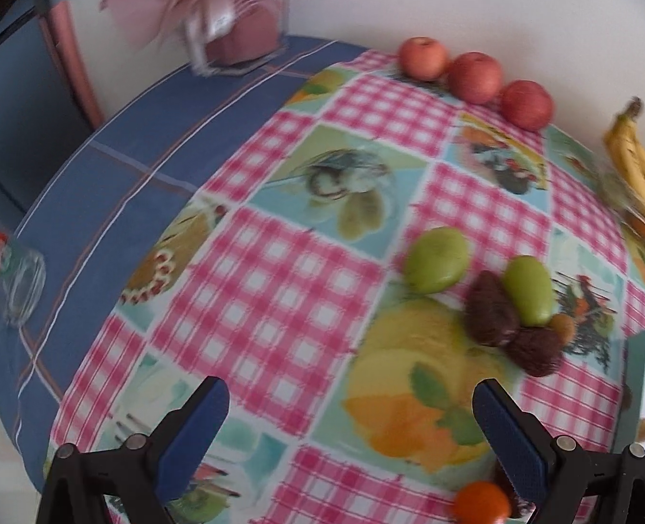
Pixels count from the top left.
Operator: between point (528, 388) and point (300, 85) which is further from camera
Robot: point (300, 85)
Operator: What is the true 3D distance from point (528, 388) to point (248, 234) (inches)? Just the number.
Robot: 8.9
Operator: camera distance: point (441, 218) less than point (129, 374)? True or false?
Robot: false
Operator: From the camera, how far is point (132, 284) (inches)? Just the number.
Robot: 7.5
Operator: Need the camera-distance difference: point (248, 234) minus point (447, 476). Report lengths in inches. Just the number.
Robot: 3.2
